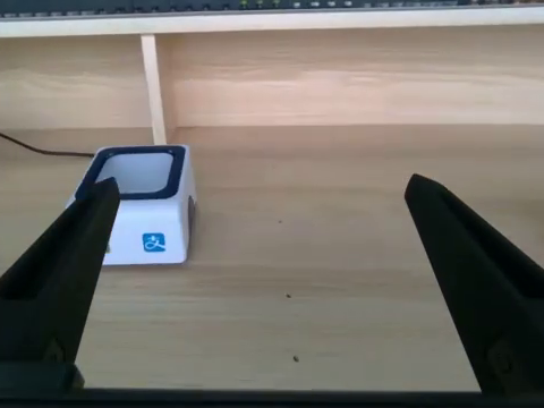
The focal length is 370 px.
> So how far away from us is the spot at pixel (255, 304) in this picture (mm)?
288 mm, roughly.
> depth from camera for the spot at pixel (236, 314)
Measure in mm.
Around 278 mm.
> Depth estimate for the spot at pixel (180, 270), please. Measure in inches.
Its depth is about 12.5 in.
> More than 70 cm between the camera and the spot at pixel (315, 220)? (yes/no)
No
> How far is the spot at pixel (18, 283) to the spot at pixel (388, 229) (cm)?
Approximately 34.8 cm.
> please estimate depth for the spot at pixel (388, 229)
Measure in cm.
37.9 cm.
